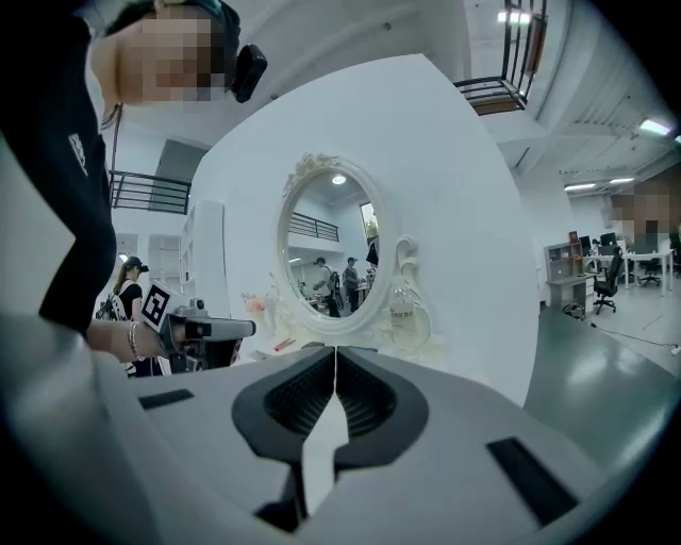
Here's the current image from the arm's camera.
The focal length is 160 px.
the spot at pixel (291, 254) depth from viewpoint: 72.9 centimeters.
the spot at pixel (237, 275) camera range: 103.7 centimeters.
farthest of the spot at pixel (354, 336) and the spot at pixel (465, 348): The spot at pixel (354, 336).
